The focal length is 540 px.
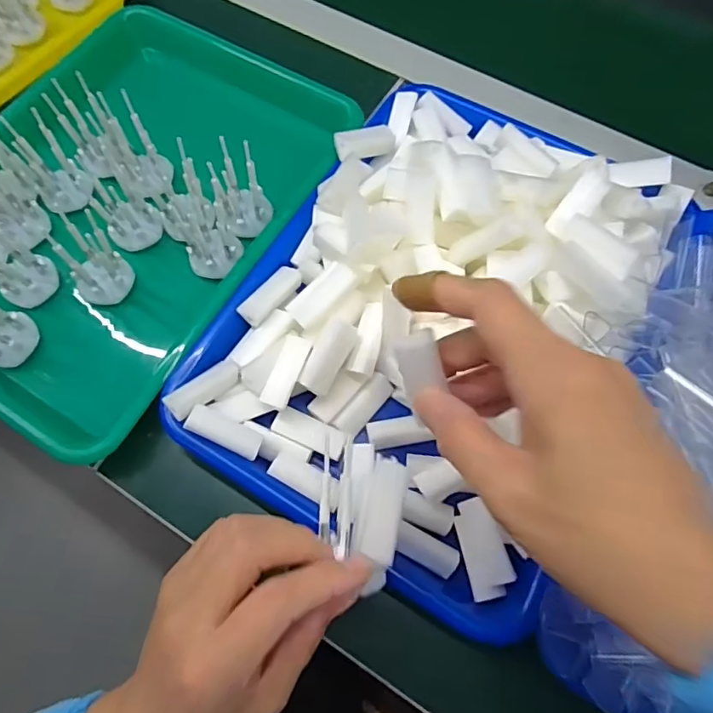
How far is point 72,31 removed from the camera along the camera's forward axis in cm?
44.0

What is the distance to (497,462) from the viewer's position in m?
0.199

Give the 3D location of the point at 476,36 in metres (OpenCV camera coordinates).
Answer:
(0.259, -0.694, 1.149)

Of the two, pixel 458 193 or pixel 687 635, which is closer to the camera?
pixel 687 635

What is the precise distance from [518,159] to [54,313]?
0.341 metres

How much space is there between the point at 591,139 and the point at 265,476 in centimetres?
36.6

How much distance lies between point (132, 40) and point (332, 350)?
0.346 m

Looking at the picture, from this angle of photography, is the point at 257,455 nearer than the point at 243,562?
No

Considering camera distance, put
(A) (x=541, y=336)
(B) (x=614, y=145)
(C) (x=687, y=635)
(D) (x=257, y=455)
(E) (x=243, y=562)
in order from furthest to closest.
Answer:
(B) (x=614, y=145)
(D) (x=257, y=455)
(E) (x=243, y=562)
(A) (x=541, y=336)
(C) (x=687, y=635)

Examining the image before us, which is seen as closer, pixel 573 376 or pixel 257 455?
pixel 573 376

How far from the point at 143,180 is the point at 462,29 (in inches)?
40.28

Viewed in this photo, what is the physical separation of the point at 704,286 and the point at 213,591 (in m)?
0.329

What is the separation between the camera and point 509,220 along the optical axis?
0.324m

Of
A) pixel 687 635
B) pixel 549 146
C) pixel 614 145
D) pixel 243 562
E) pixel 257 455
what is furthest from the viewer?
pixel 614 145

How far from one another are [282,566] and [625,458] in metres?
0.148

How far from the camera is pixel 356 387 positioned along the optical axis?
1.122 feet

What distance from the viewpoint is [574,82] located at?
3.490 ft

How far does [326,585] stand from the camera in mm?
235

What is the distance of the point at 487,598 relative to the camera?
30.0 centimetres

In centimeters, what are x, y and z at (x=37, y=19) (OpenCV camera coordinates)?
(-28.8, -30.4, 46.0)

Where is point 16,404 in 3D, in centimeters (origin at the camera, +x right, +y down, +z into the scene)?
(-22.2, 3.1, 34.2)

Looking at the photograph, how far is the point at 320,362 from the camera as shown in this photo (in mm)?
325

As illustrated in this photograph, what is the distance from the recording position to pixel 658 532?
0.165 metres
